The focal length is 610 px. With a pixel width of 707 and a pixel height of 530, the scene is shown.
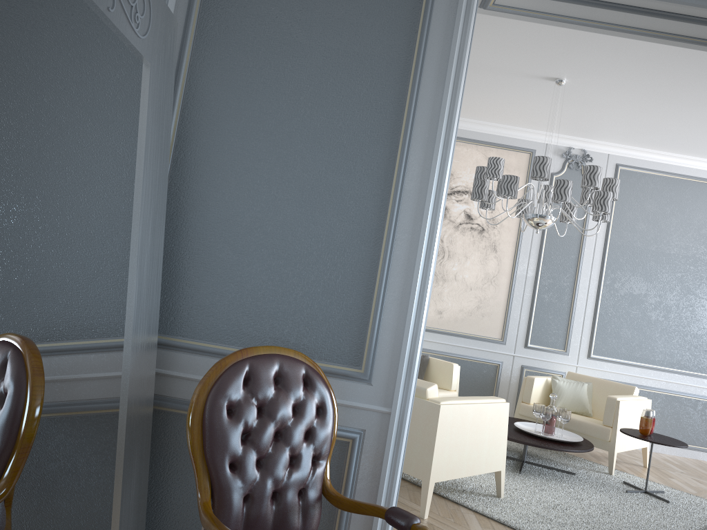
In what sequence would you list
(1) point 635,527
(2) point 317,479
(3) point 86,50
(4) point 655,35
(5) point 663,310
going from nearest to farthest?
(3) point 86,50 < (2) point 317,479 < (4) point 655,35 < (1) point 635,527 < (5) point 663,310

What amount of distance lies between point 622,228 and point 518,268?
104 centimetres

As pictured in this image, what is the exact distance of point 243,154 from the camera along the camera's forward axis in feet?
6.74

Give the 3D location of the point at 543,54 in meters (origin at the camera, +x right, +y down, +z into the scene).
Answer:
(1.25, -1.31, 4.01)

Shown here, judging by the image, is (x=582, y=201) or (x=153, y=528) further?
(x=582, y=201)

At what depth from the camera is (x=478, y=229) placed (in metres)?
5.70

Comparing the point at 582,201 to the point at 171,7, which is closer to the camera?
the point at 171,7

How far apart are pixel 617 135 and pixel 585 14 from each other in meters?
3.47

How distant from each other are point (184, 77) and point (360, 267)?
0.87m

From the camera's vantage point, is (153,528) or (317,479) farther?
(153,528)

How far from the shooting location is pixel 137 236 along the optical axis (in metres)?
1.73

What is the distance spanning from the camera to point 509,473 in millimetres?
3979

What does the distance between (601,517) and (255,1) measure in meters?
3.16

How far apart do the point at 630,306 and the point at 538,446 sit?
235 centimetres

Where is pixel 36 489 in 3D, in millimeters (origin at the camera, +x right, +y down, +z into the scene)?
(-644, 478, 1242)

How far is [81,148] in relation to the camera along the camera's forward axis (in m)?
1.37

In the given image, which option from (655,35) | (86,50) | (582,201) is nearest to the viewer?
(86,50)

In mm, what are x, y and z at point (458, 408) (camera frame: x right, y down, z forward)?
(536, 784, 3118)

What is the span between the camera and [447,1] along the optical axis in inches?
82.0

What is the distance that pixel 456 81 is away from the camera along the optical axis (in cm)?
208

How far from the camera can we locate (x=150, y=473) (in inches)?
78.8

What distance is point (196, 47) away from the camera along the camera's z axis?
2071 millimetres

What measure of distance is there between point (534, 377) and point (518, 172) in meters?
1.92
